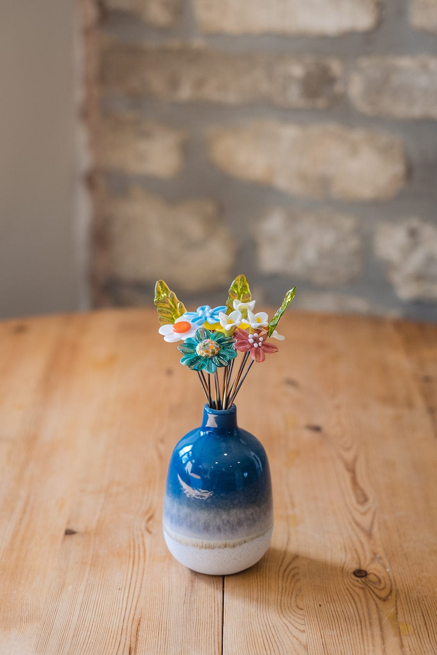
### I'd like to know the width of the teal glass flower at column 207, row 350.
I'd estimate 3.8 cm.

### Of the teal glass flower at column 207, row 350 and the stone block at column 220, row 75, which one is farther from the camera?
the stone block

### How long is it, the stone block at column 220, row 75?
It's about 34.1 cm long.

